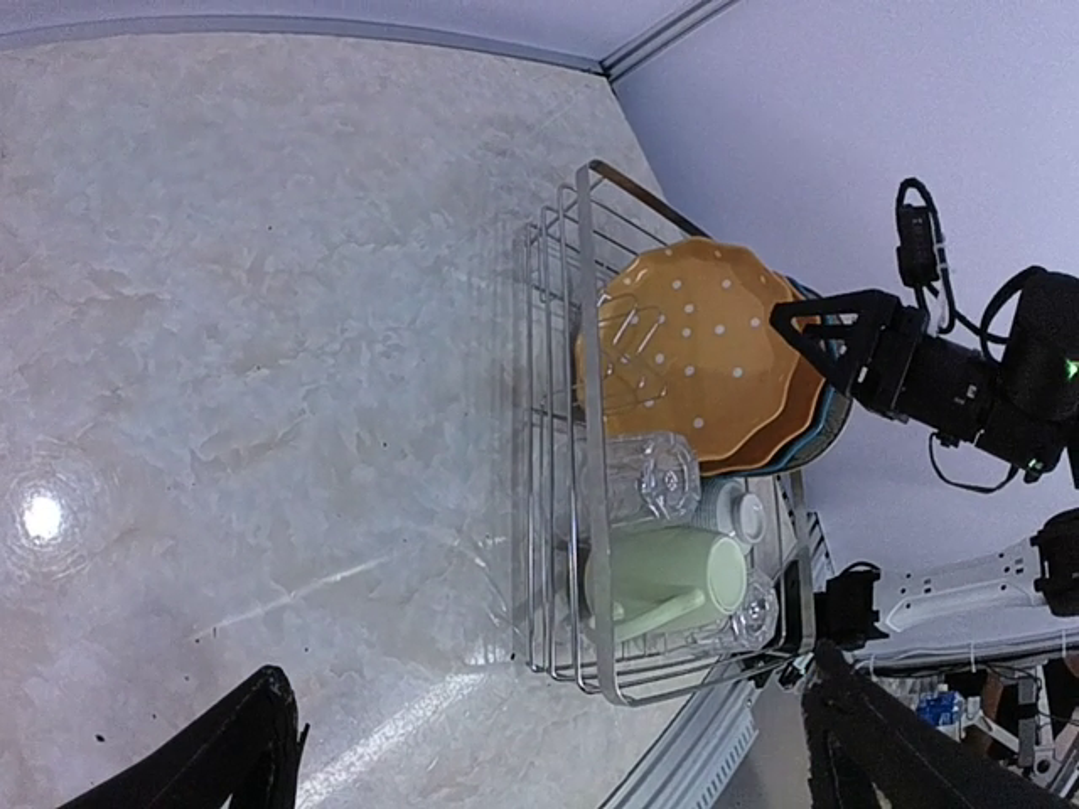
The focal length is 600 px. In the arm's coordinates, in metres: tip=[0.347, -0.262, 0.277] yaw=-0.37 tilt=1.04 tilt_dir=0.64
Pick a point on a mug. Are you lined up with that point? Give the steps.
Mug: pixel (676, 577)
Where the gripper would land if lowered vertically: (220, 632)
Error right in the picture ≈ 0.258 m
Error up in the picture ≈ 0.041 m
Picture right, in the arm's axes = (cos(yaw), sin(yaw)) = (cos(-0.37), sin(-0.37)) = (0.932, -0.362)
Picture up, in the arm's axes = (-sin(yaw), cos(yaw)) = (0.362, 0.932)
Move = error right * picture right + error up * picture up = 0.258 * (0.932, -0.362) + 0.041 * (0.362, 0.932) = (0.255, -0.055) m
New position = tip + move = (0.347, -0.262) + (0.255, -0.055) = (0.602, -0.317) m
Distance to move = sqrt(0.255^2 + (-0.055)^2) = 0.261 m
Lined up (within 0.02 m)? 0.261 >= 0.02, so no
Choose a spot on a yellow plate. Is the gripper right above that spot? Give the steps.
Yellow plate: pixel (698, 369)
Where the gripper would land if lowered vertically: (220, 632)
Error right in the picture ≈ 0.304 m
Error up in the picture ≈ 0.201 m
Picture right, in the arm's axes = (cos(yaw), sin(yaw)) = (cos(-0.37), sin(-0.37)) = (0.932, -0.362)
Picture up, in the arm's axes = (-sin(yaw), cos(yaw)) = (0.362, 0.932)
Move = error right * picture right + error up * picture up = 0.304 * (0.932, -0.362) + 0.201 * (0.362, 0.932) = (0.356, 0.077) m
New position = tip + move = (0.347, -0.262) + (0.356, 0.077) = (0.703, -0.185) m
Distance to move = sqrt(0.356^2 + 0.077^2) = 0.364 m
Lined up (within 0.02 m)? 0.364 >= 0.02, so no
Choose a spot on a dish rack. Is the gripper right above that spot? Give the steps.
Dish rack: pixel (567, 648)
Where the gripper would land if lowered vertically: (220, 632)
Error right in the picture ≈ 0.264 m
Error up in the picture ≈ -0.007 m
Picture right, in the arm's axes = (cos(yaw), sin(yaw)) = (cos(-0.37), sin(-0.37)) = (0.932, -0.362)
Picture up, in the arm's axes = (-sin(yaw), cos(yaw)) = (0.362, 0.932)
Move = error right * picture right + error up * picture up = 0.264 * (0.932, -0.362) + (-0.007) * (0.362, 0.932) = (0.244, -0.102) m
New position = tip + move = (0.347, -0.262) + (0.244, -0.102) = (0.591, -0.364) m
Distance to move = sqrt(0.244^2 + (-0.102)^2) = 0.264 m
Lined up (within 0.02 m)? 0.264 >= 0.02, so no
